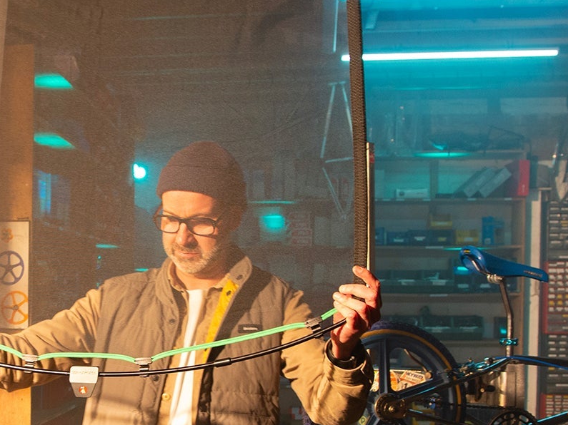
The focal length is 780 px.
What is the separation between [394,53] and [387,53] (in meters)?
0.07

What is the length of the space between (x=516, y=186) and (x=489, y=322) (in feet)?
3.71

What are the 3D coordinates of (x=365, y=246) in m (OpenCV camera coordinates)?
(0.13, 0.06, 1.33)

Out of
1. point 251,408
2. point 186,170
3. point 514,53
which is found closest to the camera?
point 186,170

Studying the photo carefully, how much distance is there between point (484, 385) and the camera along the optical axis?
3.13m

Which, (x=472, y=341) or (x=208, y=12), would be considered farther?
(x=472, y=341)

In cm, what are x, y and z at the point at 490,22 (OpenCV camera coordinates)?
(131, -123, 582)

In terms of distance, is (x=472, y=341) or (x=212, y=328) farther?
(x=472, y=341)

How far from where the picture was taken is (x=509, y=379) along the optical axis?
3959 millimetres

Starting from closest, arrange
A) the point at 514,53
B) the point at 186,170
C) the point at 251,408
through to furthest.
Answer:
the point at 186,170 < the point at 251,408 < the point at 514,53

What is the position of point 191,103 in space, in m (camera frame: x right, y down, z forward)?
(-0.16, -0.18, 1.32)

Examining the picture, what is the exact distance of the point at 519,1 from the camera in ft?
17.9

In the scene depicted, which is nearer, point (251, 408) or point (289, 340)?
point (289, 340)

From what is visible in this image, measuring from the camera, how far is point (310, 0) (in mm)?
1373

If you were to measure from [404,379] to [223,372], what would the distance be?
1500 millimetres

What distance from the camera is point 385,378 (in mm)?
2950

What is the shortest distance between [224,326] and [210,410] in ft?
1.09

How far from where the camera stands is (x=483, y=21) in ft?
18.7

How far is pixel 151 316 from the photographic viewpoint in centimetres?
137

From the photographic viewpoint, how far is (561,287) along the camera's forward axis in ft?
21.7

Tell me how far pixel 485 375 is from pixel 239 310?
6.70 feet

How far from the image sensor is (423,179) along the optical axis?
7.20m

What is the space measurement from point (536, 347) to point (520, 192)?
3.99ft
